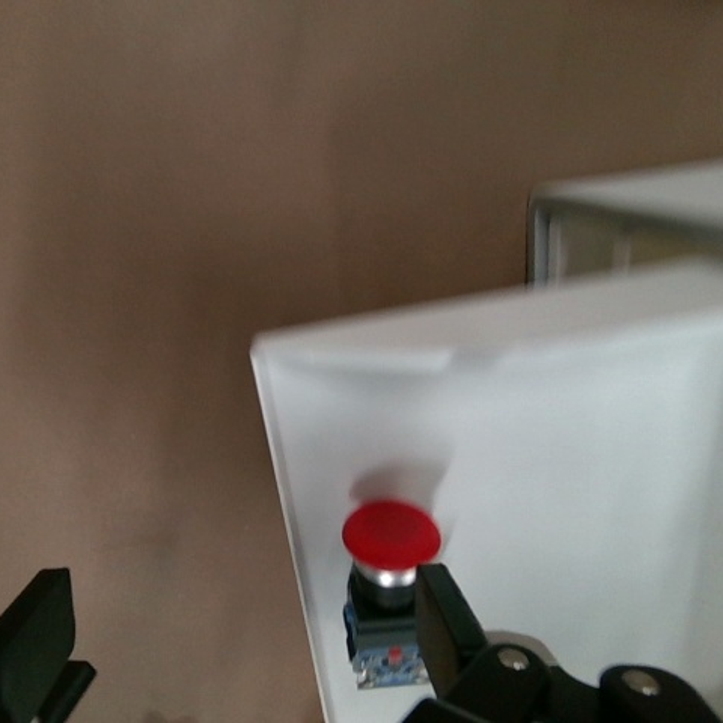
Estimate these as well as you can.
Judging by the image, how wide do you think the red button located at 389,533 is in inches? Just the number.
1.6

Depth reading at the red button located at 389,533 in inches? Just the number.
9.3

